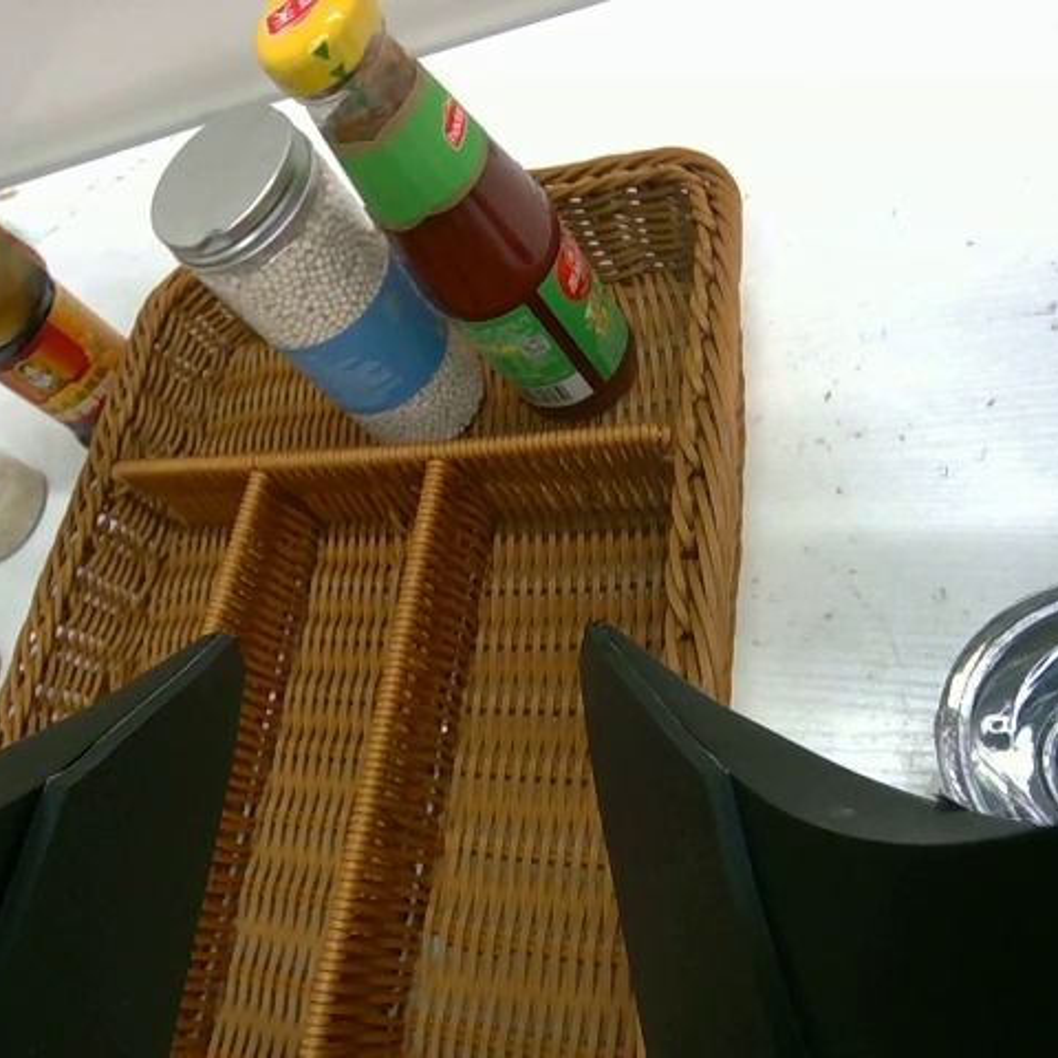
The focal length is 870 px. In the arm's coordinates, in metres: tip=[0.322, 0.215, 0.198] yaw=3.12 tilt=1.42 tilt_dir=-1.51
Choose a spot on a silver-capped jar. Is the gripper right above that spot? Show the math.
Silver-capped jar: pixel (250, 208)
Spot straight below the gripper: (662, 832)
Gap right in the picture ~ -0.061 m
Gap up in the picture ~ 0.160 m
Picture right, in the arm's axes = (cos(yaw), sin(yaw)) = (cos(3.12), sin(3.12)) = (-1.000, 0.022)
Picture up, in the arm's axes = (-sin(yaw), cos(yaw)) = (-0.022, -1.000)
Move = gap right * picture right + gap up * picture up = -0.061 * (-1.000, 0.022) + 0.160 * (-0.022, -1.000) = (0.057, -0.161) m
Goal = tip + move = (0.322, 0.215) + (0.057, -0.161) = (0.379, 0.054) m
Length of the move = sqrt(0.057**2 + (-0.161)**2) = 0.171 m
Lined up (within 0.02 m)? 0.171 >= 0.02, so no
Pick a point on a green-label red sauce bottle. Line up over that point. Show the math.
Green-label red sauce bottle: pixel (501, 265)
Spot straight below the gripper: (662, 832)
Gap right in the picture ~ -0.001 m
Gap up in the picture ~ 0.154 m
Picture right, in the arm's axes = (cos(yaw), sin(yaw)) = (cos(3.12), sin(3.12)) = (-1.000, 0.022)
Picture up, in the arm's axes = (-sin(yaw), cos(yaw)) = (-0.022, -1.000)
Move = gap right * picture right + gap up * picture up = -0.001 * (-1.000, 0.022) + 0.154 * (-0.022, -1.000) = (-0.002, -0.154) m
Goal = tip + move = (0.322, 0.215) + (-0.002, -0.154) = (0.320, 0.061) m
Length of the move = sqrt((-0.002)**2 + (-0.154)**2) = 0.154 m
Already lined up (within 0.02 m)? 0.154 >= 0.02, so no
